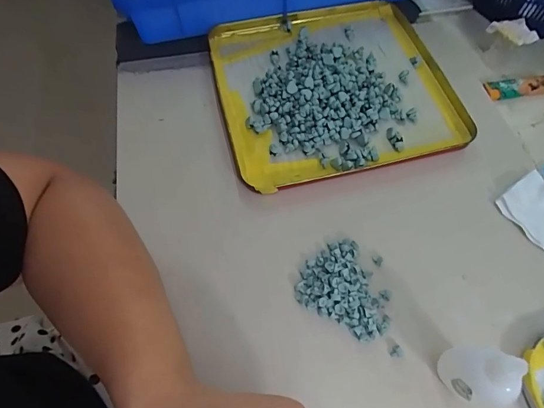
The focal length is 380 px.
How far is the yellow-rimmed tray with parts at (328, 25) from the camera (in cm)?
41.5
